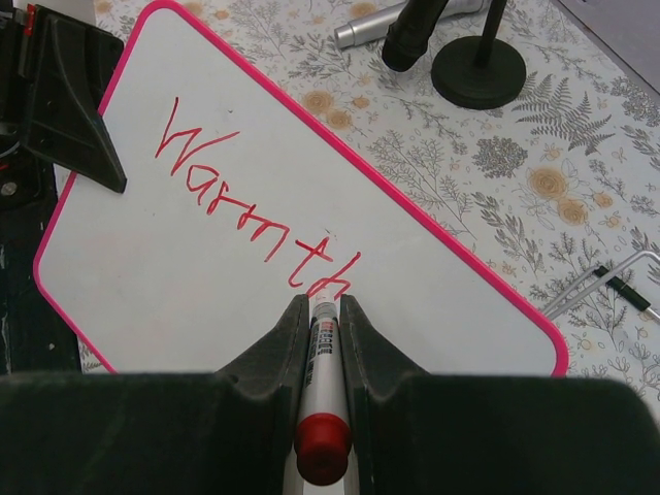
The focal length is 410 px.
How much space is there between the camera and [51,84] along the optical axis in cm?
28.8

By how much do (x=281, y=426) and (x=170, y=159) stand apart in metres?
0.261

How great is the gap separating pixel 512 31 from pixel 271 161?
47.3 centimetres

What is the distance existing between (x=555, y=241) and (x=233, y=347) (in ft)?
1.101

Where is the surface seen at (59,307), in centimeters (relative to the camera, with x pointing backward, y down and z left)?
(-35.0, 4.9, 23.7)

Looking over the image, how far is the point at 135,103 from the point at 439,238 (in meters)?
0.231

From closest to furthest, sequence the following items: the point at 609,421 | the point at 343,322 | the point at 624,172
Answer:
1. the point at 609,421
2. the point at 343,322
3. the point at 624,172

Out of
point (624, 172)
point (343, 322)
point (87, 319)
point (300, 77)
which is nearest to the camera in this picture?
point (343, 322)

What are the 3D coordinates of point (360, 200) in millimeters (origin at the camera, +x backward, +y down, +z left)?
(-237, -30, -18)

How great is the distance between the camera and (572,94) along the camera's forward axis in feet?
1.618

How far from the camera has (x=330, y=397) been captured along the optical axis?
82mm

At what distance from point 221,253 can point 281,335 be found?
0.184 metres

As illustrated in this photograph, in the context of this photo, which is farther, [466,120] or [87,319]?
[466,120]

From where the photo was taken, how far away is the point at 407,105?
502 mm

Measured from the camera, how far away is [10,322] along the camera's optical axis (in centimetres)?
41.8

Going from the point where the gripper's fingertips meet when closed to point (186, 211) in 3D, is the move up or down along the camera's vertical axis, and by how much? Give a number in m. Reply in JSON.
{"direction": "up", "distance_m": 0.047}

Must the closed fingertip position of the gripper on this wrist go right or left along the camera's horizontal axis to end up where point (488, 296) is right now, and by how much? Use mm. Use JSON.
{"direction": "right", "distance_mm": 86}

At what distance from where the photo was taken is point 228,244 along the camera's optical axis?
0.901ft

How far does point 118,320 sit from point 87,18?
0.235m

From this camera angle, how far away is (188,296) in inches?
11.59

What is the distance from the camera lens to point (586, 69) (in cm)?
50.8

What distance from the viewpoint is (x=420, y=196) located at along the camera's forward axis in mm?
447

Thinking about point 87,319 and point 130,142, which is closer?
point 130,142

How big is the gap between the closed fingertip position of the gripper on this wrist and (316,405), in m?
0.071

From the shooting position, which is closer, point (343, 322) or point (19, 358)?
point (343, 322)

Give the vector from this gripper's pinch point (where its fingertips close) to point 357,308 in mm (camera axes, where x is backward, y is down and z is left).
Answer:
(14, 0, -10)

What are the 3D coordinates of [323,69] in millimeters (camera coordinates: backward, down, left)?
(-537, -243, 9)
